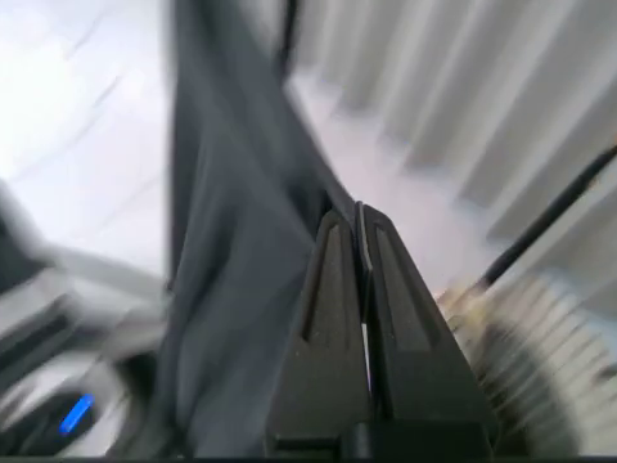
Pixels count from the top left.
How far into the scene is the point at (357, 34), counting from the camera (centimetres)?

161.6 cm, roughly.

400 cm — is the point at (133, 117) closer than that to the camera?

yep

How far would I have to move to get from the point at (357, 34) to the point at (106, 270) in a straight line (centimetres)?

They're about 124.9 cm apart.

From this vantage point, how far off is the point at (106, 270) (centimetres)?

115.9 cm, roughly.

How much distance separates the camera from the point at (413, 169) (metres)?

It's about 1.673 m away.

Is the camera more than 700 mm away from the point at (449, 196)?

yep

